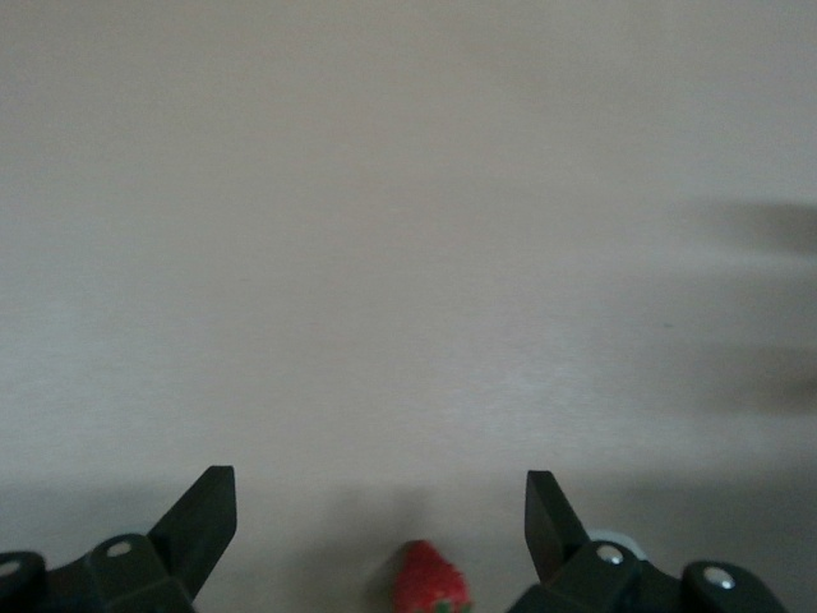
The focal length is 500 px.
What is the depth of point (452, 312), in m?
0.243
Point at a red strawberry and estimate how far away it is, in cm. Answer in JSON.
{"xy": [429, 586], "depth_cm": 18.4}
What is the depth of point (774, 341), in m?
0.259
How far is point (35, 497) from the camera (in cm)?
20.1
